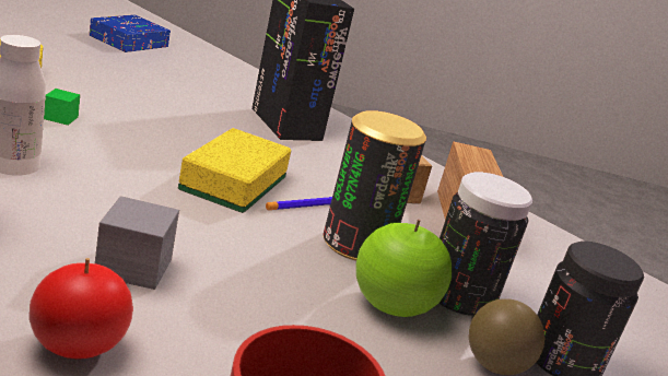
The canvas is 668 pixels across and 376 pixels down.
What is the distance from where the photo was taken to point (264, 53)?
928mm

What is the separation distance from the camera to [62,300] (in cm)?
46.1

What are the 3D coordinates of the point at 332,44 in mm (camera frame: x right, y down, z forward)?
(-1, -161, 863)

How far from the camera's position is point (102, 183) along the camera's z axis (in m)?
0.70

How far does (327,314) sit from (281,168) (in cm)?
22.3

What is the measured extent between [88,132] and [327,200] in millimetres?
254

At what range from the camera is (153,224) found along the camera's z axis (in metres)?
0.57

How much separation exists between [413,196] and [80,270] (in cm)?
41.3

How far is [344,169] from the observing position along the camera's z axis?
0.66 m

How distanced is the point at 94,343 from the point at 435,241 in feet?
0.86

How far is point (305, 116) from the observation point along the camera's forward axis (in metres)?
0.89

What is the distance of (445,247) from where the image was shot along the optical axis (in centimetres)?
60.5

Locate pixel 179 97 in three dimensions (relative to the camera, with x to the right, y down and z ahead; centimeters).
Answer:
(-18.6, -10.9, 94.0)

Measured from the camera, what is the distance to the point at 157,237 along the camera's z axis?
1.820ft

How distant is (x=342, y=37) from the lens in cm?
86.4

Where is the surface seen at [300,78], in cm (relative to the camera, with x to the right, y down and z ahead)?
(-3.8, -12.4, 86.5)
